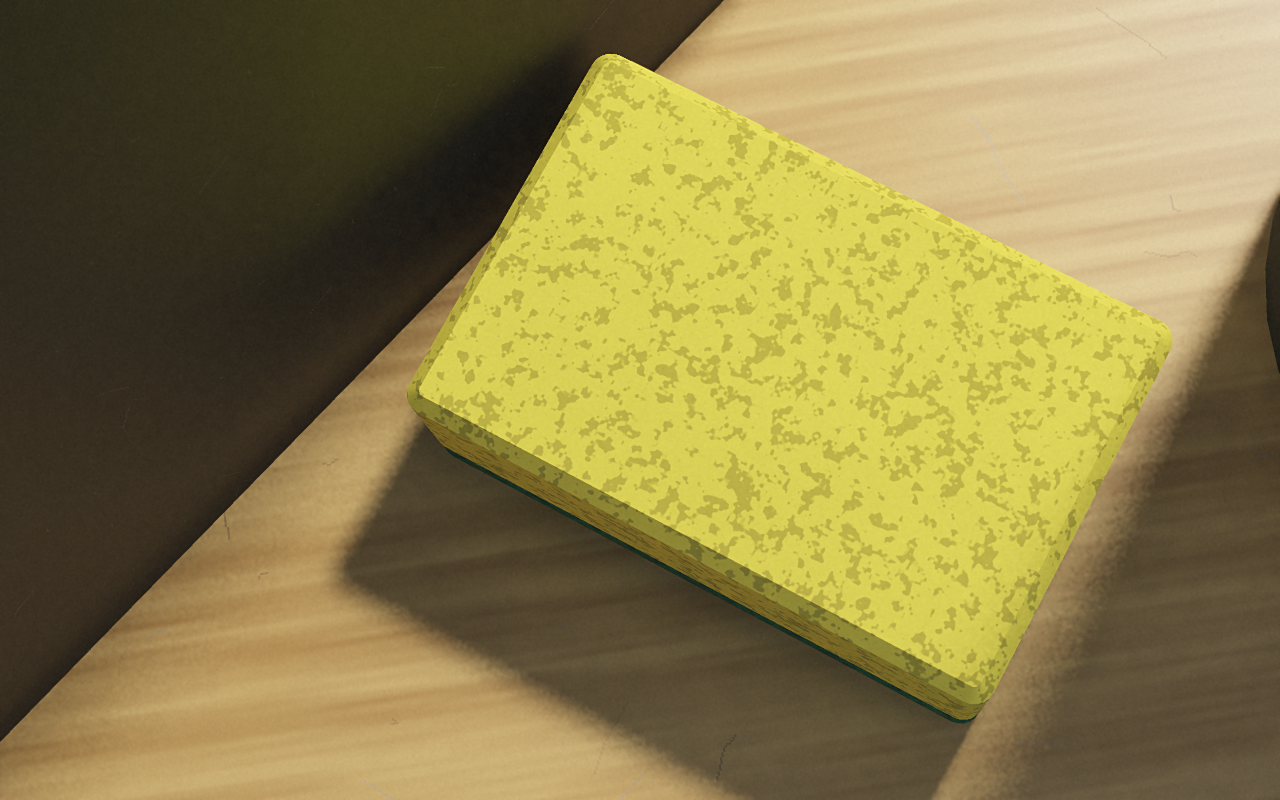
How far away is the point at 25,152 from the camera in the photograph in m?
0.23

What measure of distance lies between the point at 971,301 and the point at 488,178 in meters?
0.07

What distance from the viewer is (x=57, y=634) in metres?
0.33

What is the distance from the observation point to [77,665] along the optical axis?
343 millimetres

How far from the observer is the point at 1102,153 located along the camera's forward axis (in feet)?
1.14

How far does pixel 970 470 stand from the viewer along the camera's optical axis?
11.97 inches

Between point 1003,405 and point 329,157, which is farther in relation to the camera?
point 1003,405

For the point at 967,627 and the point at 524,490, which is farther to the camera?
the point at 524,490

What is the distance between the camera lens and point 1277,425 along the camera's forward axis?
1.105ft

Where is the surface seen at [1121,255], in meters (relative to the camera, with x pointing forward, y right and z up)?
(0.344, 0.071, 0.021)

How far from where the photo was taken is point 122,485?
307mm

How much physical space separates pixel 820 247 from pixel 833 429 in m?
0.03

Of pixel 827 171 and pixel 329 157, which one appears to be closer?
pixel 329 157

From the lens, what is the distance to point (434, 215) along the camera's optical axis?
32.6 centimetres

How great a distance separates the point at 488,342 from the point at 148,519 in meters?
0.06

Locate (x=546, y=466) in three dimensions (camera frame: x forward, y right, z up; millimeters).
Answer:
(309, -12, -9)
